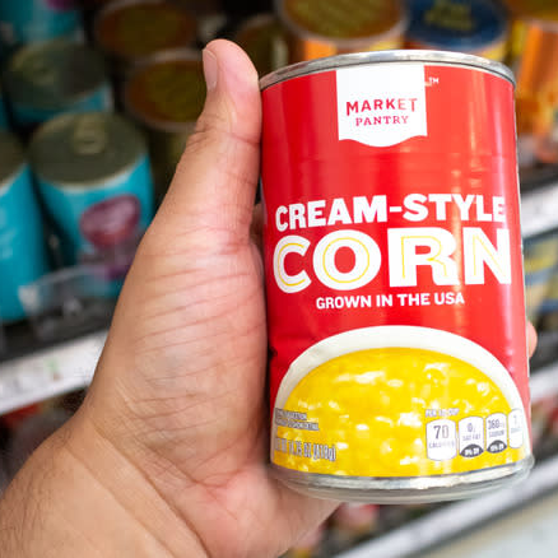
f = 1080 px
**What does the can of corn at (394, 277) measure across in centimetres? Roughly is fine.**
7 centimetres

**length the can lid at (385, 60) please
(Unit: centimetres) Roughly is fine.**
7 centimetres

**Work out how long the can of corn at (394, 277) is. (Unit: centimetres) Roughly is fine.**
12 centimetres

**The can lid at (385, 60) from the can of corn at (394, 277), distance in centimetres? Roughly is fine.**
6 centimetres

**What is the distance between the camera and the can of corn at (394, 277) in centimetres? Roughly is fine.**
29 centimetres

